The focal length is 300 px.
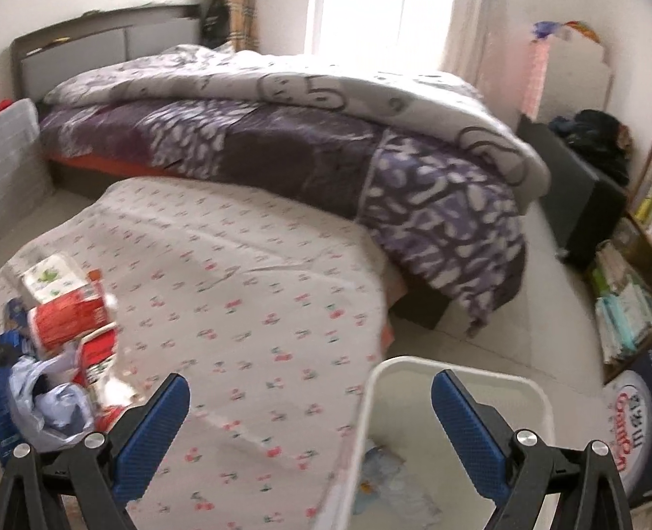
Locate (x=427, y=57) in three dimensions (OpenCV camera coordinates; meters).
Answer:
(0.809, -1.648, 1.870)

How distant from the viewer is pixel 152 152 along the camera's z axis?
22.89 inches

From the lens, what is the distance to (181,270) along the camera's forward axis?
330mm

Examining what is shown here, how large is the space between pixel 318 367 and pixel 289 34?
281.3 centimetres

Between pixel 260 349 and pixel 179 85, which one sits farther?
pixel 179 85

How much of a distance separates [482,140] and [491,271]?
0.782 feet

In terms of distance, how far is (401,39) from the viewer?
1.862 meters

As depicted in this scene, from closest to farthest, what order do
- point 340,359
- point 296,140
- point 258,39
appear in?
point 340,359, point 296,140, point 258,39

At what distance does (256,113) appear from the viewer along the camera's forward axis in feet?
1.786

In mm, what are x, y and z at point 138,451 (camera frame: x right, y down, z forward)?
(-53, 52, 61)

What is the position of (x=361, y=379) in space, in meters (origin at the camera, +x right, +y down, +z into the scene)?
(0.032, 0.102, 0.256)

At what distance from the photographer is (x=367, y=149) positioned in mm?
450

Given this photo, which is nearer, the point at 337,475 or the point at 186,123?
the point at 337,475

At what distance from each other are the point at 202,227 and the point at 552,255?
4.031 feet

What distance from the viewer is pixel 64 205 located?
90.7cm

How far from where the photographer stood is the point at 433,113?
1.570 ft

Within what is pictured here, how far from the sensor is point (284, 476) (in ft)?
0.621

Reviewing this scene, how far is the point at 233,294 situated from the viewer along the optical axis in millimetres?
315

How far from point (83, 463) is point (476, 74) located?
250.6cm

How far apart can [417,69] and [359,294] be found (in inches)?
94.89

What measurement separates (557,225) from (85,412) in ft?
4.801

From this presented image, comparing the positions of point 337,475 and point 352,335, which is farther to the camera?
point 352,335

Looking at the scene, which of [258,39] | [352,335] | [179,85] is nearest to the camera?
[352,335]
